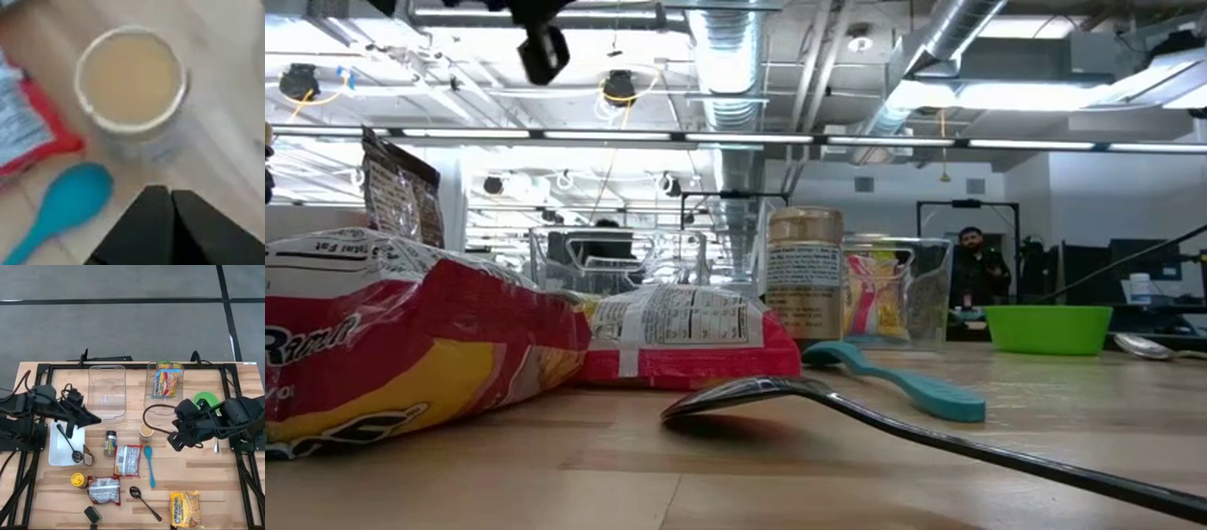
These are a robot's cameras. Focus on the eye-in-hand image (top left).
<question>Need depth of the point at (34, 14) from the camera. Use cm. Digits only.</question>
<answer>42.8</answer>
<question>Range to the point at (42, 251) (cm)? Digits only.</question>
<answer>38.4</answer>
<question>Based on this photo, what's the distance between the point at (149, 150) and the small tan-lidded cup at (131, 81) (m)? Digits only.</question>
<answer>0.052</answer>
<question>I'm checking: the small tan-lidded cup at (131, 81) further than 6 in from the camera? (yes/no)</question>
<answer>Yes</answer>
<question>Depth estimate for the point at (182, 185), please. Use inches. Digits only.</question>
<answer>15.4</answer>
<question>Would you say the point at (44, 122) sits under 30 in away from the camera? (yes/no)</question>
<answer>Yes</answer>
